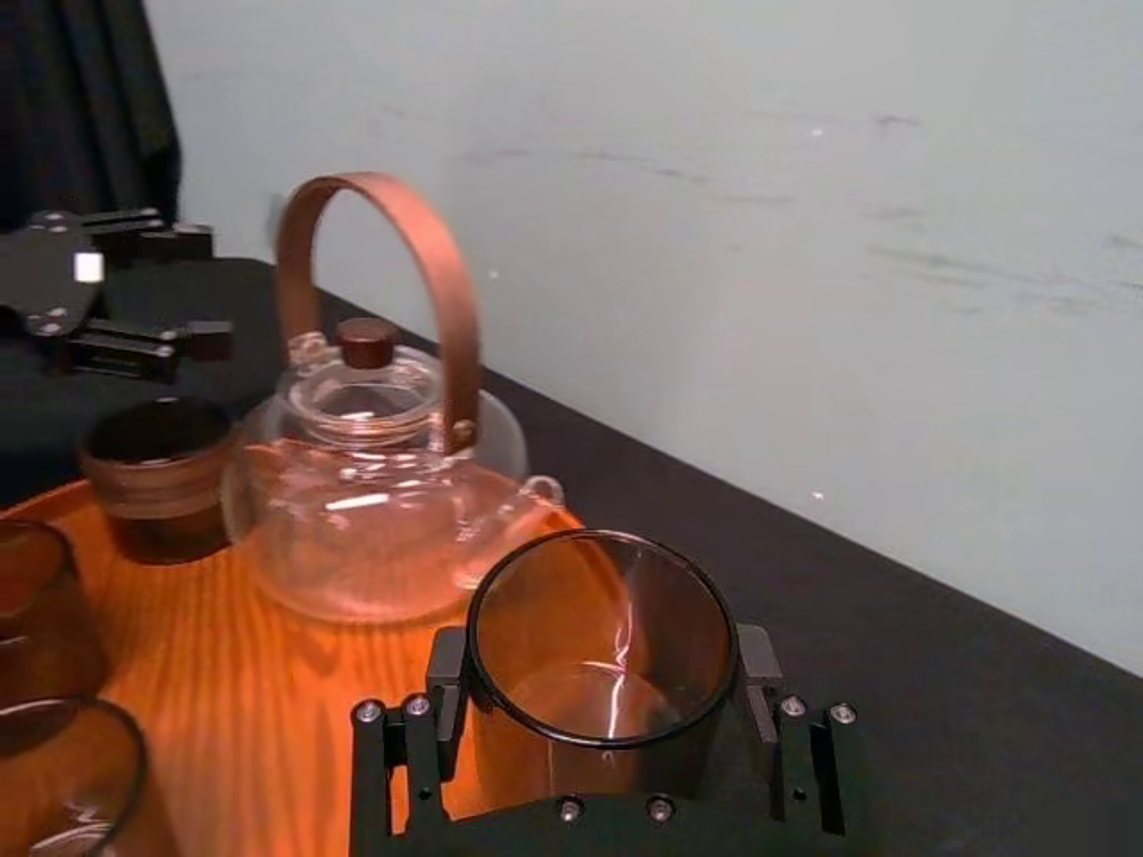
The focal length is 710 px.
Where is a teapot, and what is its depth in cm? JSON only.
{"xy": [379, 490], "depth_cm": 29.1}
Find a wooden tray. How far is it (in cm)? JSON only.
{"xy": [240, 688], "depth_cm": 28.3}
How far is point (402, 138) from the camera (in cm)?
58.7
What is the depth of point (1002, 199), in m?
0.317
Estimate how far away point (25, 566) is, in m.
0.283
